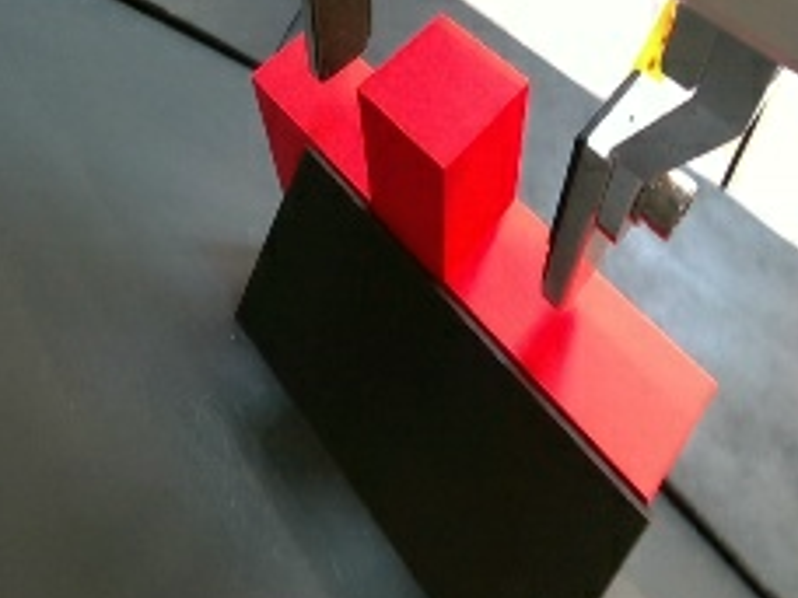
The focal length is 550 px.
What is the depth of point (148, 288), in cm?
16.1
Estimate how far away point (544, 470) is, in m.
0.125
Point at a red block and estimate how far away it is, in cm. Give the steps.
Position in the image: (446, 117)
Edge pixels: (375, 72), (509, 206)
Span in the image = √((509 − 375)² + (206 − 72)²) = 190 px
Actual span ≈ 4.6 cm
Distance from the camera = focal length × actual span ÷ span in the image = 550 × 4.6 ÷ 190 = 13.3 cm
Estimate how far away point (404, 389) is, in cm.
14.5
